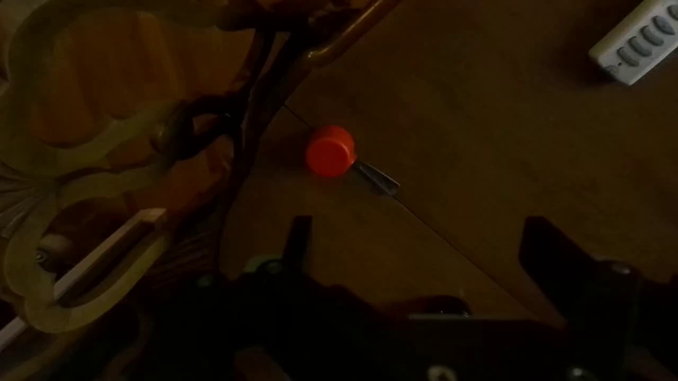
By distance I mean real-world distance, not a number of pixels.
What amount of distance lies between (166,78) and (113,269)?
0.839m

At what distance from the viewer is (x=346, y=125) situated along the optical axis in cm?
44.2

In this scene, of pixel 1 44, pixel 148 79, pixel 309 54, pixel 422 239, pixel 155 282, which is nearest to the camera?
pixel 1 44

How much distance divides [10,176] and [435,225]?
447 millimetres

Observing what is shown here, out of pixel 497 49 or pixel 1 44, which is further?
pixel 497 49

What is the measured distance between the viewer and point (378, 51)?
15.68 inches

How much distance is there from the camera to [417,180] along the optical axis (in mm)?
459

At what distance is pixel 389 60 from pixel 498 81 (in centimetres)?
11.2

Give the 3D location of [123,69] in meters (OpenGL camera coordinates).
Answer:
(-0.700, 0.393, -1.243)

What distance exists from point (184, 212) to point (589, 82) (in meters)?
0.620

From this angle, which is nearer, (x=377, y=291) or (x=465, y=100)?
(x=465, y=100)

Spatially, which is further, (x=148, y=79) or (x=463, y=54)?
(x=148, y=79)

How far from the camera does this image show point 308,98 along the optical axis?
0.435 meters

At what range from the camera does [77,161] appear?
1.407 feet

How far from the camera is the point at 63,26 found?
0.311 m

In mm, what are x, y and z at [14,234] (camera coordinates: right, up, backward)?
(-330, -43, -391)

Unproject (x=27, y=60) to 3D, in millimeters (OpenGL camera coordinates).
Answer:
(-248, 104, -307)

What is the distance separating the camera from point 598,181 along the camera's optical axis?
0.423m

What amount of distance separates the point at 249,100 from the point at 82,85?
2.982 feet

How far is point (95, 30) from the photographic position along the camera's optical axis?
3.922 feet

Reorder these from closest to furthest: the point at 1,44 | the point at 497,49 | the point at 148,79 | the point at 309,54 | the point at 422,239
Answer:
the point at 1,44
the point at 497,49
the point at 309,54
the point at 422,239
the point at 148,79

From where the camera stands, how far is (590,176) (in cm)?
42.2

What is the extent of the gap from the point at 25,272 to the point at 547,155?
57.7cm
